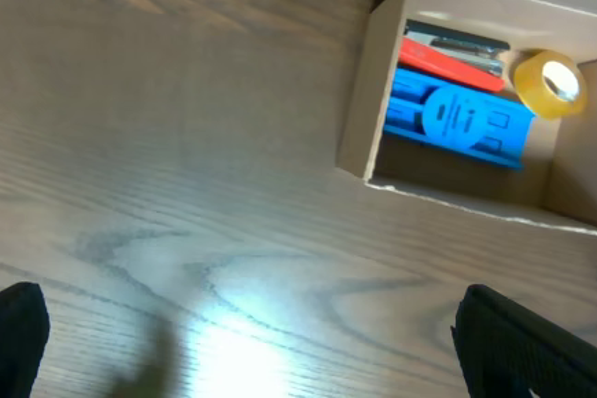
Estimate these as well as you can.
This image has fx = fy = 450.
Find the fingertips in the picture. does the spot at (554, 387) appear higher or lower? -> lower
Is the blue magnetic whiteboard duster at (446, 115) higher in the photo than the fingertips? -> yes
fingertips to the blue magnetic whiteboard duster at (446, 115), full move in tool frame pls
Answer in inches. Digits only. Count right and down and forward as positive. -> [6.3, 2.4, 10.4]
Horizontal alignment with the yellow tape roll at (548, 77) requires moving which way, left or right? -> right
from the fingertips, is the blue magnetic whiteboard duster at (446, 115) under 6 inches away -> no
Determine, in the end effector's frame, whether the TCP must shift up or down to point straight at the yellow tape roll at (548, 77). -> down
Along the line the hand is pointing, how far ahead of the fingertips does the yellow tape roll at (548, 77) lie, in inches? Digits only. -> 11.2
